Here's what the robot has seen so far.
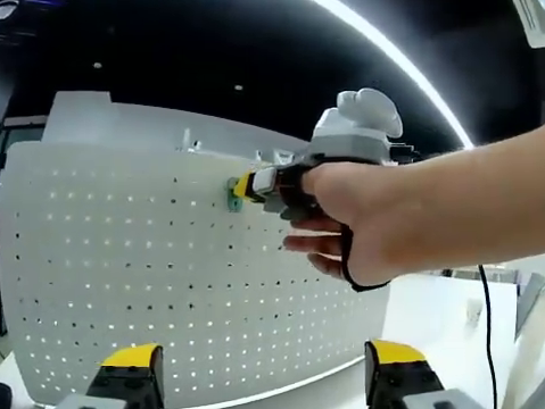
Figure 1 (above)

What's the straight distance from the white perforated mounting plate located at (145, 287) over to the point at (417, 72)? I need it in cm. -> 257.0 cm
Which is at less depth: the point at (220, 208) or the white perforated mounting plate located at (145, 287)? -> The white perforated mounting plate located at (145, 287)
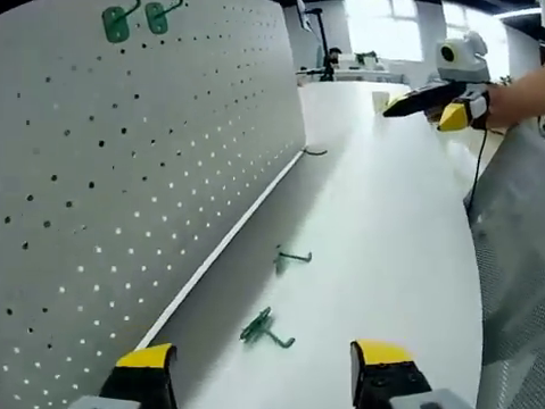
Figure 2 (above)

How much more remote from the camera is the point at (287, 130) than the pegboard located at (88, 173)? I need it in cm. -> 33.0 cm
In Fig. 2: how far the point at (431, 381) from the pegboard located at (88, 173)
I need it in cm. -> 35.1 cm
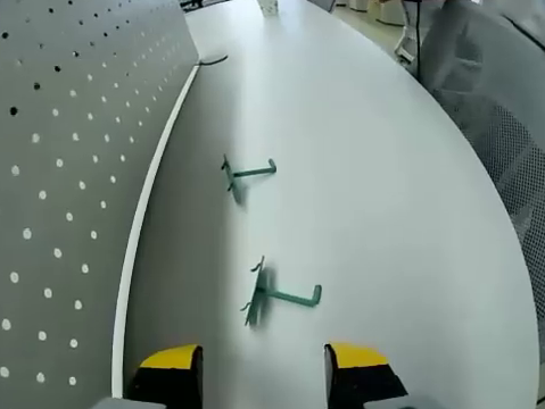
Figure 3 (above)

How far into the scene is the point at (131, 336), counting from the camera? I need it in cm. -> 13.8 cm
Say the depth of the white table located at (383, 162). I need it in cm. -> 19.8 cm
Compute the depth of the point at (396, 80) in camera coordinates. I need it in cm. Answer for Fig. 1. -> 228.0 cm
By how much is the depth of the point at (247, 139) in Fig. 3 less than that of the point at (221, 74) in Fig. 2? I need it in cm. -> 4.7 cm
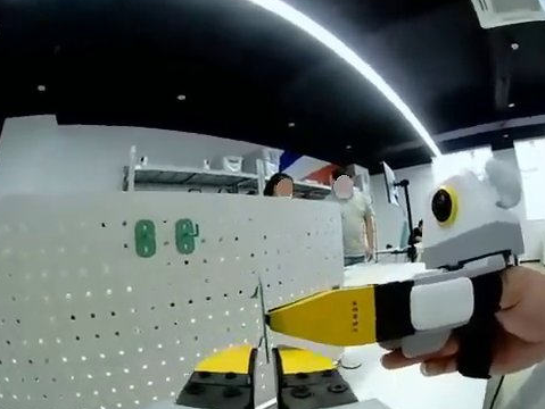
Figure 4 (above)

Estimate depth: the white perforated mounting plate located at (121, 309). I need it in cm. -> 21.5 cm
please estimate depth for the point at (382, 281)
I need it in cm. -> 124.8 cm
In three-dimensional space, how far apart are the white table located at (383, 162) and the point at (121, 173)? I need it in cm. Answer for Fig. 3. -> 23.0 cm
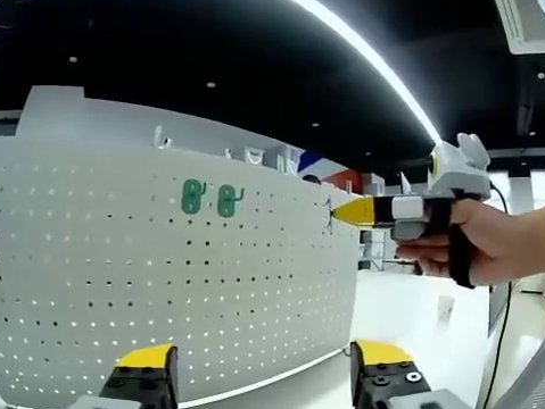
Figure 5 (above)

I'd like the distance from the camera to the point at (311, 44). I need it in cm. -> 193.3 cm
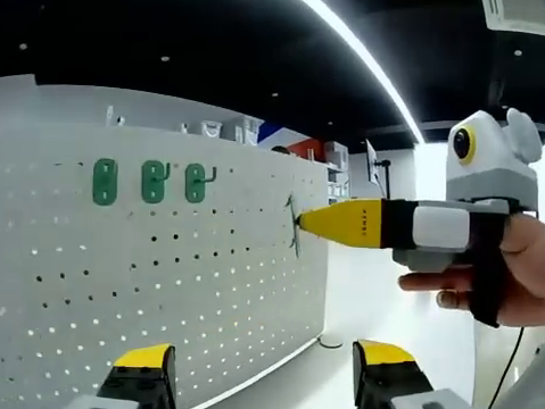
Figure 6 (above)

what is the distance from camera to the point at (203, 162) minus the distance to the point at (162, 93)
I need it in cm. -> -232.0 cm
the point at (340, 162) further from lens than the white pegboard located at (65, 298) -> Yes
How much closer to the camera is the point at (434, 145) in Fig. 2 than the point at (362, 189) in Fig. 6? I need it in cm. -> 458.2 cm
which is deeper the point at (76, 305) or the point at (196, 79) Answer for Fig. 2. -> The point at (196, 79)
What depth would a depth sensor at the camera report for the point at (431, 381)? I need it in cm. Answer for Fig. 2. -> 13.6 cm
